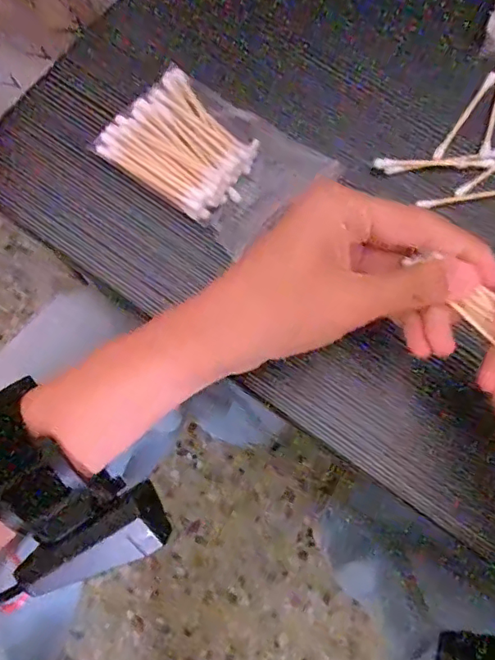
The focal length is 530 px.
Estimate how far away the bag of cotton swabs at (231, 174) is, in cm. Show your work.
Opposite edges: (138, 97), (285, 209)
Actual span ≈ 10.2 cm
Span in the image = √((285 − 138)² + (209 − 97)²) = 185 px
Distance from the camera = focal length × actual span ÷ span in the image = 530 × 10.2 ÷ 185 = 29.2 cm
